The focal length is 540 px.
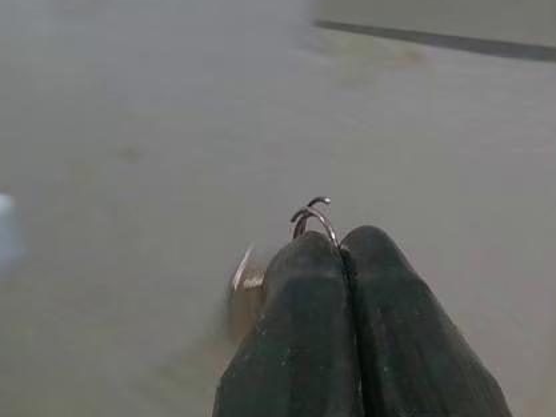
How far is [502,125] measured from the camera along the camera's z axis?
1.576ft

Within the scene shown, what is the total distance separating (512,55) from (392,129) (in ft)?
0.399

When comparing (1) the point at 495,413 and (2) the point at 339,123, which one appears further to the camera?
(2) the point at 339,123

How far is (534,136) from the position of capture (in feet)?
1.552

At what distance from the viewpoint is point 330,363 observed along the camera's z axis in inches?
2.41

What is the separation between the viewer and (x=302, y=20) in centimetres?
51.9

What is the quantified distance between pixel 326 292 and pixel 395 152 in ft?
1.541

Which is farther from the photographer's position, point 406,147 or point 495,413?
point 406,147

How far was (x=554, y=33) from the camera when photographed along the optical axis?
1.441 ft

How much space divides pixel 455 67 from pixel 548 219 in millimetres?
163

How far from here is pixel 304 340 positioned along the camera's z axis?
64mm

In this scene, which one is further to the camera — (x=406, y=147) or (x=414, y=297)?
(x=406, y=147)

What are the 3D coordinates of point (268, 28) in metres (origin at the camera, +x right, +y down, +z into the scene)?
(-0.009, -0.176, 0.533)

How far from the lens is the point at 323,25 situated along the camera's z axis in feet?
1.682

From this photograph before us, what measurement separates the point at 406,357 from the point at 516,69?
461mm

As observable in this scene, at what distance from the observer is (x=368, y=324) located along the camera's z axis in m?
0.068

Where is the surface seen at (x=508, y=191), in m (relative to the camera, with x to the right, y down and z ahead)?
(0.214, -0.016, 0.496)

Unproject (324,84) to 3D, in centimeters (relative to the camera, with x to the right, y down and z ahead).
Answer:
(4.6, -12.1, 53.0)

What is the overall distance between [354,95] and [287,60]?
75 millimetres

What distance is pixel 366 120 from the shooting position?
1.727 feet
